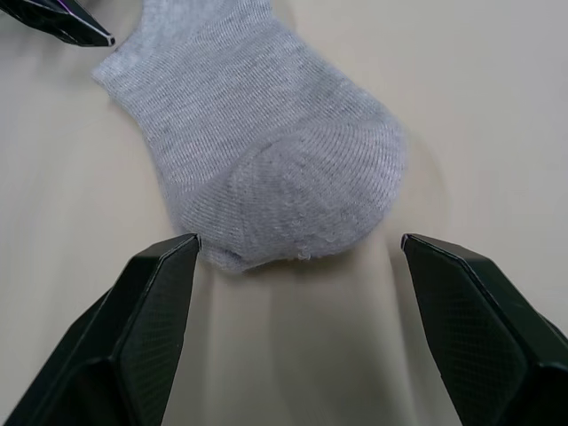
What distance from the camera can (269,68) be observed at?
150mm

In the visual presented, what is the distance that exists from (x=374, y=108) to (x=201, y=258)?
83 mm

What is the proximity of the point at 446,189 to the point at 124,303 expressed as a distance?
0.097 metres

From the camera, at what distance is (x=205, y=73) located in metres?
0.163

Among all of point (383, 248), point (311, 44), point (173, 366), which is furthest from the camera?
point (311, 44)

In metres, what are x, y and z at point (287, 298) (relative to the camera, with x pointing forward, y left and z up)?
(0.114, -0.001, -0.029)

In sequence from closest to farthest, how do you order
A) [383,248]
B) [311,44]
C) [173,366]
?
1. [173,366]
2. [383,248]
3. [311,44]

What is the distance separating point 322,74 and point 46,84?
0.190 m

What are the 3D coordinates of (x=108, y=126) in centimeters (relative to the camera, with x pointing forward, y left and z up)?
(18.2, 9.2, 4.4)

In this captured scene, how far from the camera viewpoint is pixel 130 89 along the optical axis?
6.83 inches

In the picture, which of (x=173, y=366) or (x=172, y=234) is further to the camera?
(x=172, y=234)

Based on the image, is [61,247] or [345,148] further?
[61,247]

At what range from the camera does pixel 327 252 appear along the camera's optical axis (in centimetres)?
10.0

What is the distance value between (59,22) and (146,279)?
162 millimetres

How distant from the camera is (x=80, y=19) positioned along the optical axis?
0.523 ft

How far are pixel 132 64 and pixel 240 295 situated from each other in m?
0.137

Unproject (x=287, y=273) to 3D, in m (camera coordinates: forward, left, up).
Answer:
(0.117, -0.001, -0.021)

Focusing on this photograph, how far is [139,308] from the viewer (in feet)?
0.204

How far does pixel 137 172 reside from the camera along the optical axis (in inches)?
6.27

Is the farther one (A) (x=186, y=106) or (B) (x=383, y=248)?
(A) (x=186, y=106)

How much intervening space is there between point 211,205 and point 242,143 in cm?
3.9

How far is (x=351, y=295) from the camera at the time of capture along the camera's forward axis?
0.355ft

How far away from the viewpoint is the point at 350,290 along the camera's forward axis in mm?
109
